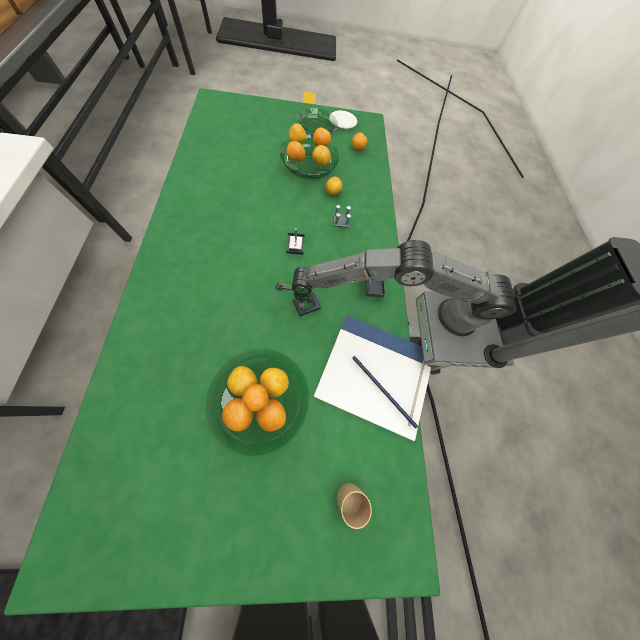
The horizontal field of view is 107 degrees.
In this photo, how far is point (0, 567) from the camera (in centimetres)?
116.0

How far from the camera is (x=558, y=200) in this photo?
2641mm

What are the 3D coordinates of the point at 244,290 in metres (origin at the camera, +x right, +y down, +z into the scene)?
(-0.324, -0.127, 0.998)

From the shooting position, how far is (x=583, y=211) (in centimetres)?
251.3

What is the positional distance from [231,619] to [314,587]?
987 millimetres

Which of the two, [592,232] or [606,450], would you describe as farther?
[592,232]

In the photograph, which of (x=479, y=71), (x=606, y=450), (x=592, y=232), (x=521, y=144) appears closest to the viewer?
(x=606, y=450)

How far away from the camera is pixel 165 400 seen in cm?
81.5

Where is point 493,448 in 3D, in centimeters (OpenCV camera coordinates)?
(119.8, 88.7, 160.6)

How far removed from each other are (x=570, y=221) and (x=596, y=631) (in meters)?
3.297

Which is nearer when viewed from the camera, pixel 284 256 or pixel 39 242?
pixel 284 256

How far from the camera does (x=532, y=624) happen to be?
1.293m

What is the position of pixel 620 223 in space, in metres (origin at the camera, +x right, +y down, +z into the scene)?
(2.859, -0.918, 2.212)

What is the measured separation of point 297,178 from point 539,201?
9.688 feet

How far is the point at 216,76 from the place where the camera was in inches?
110.75

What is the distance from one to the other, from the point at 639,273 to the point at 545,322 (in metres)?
0.228

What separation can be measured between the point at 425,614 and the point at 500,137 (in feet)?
15.128

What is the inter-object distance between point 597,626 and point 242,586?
214.5 centimetres

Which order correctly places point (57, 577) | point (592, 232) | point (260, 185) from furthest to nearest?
point (592, 232), point (260, 185), point (57, 577)

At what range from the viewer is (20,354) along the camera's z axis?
1241mm

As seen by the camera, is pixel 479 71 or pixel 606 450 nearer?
pixel 606 450

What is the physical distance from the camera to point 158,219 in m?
1.082

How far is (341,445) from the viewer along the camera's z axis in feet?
2.696
